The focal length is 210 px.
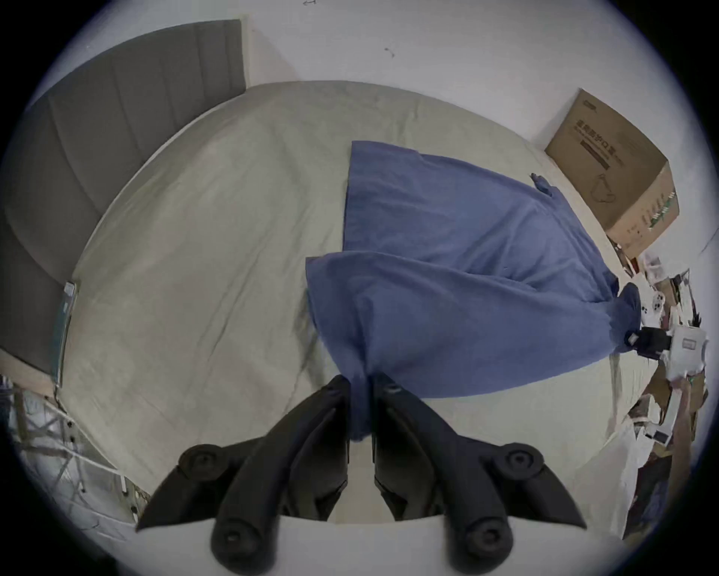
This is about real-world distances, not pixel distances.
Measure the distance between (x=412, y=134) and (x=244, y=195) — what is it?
34.0 cm

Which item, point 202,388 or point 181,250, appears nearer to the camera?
point 202,388

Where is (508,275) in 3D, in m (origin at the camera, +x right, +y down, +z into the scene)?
(0.171, -0.016, 0.208)

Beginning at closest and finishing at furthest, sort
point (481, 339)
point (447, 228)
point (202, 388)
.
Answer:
point (202, 388)
point (481, 339)
point (447, 228)

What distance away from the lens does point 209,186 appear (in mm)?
223

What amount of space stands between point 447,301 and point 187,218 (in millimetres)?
304

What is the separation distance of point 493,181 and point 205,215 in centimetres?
45.0

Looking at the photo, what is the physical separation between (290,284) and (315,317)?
39 mm

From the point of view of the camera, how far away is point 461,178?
28.9cm

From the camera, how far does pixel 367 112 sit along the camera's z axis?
384mm

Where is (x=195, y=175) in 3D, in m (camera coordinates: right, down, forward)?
(-0.253, -0.175, 0.233)

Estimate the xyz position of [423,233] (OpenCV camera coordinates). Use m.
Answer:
(0.069, -0.060, 0.220)

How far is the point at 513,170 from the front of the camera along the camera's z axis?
370 mm

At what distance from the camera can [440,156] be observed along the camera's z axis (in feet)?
1.01

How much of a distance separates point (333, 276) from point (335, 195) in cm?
11.5

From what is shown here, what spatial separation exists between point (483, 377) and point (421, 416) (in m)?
0.13

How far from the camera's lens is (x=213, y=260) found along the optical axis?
0.584 ft

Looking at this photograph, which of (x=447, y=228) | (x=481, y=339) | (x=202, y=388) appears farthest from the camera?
(x=447, y=228)

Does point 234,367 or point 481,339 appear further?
point 481,339

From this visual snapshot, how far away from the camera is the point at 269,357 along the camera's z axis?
0.491 feet

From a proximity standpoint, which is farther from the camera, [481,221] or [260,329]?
[481,221]

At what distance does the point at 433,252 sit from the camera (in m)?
0.21

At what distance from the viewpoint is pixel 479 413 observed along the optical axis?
150mm
